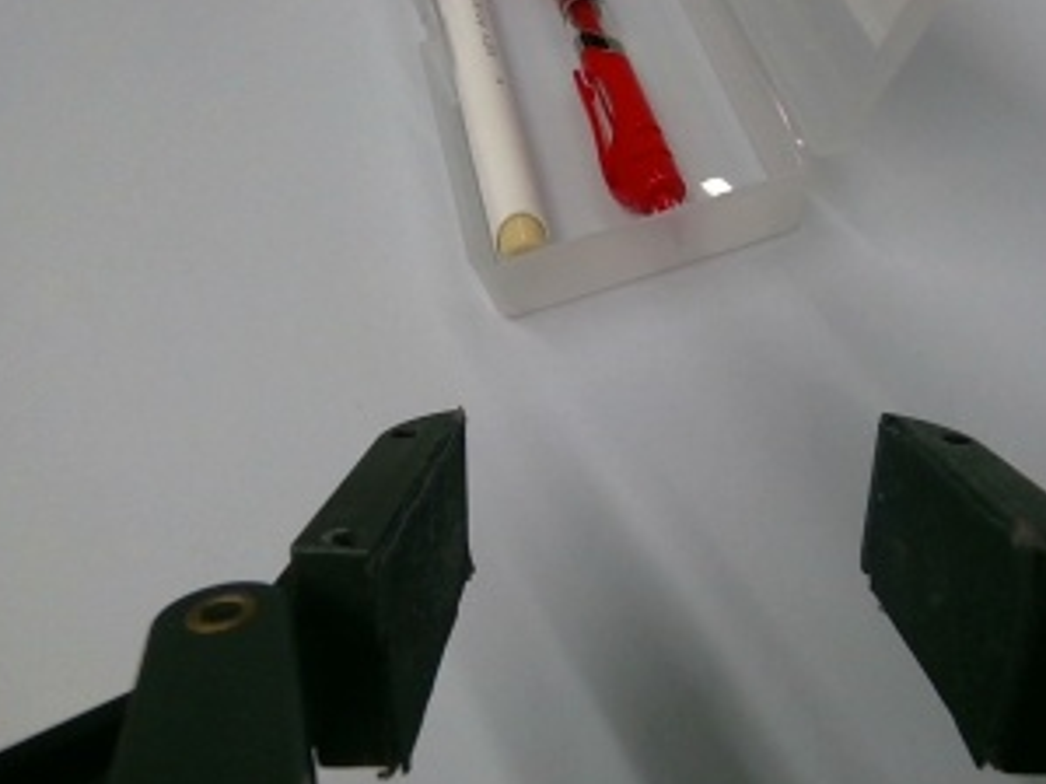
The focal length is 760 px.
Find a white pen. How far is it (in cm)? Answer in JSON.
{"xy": [484, 89], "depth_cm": 19.0}
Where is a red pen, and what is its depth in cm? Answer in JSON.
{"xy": [648, 190], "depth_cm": 16.7}
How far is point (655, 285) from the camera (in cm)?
16.7
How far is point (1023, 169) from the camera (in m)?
0.164
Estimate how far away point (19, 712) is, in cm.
14.9
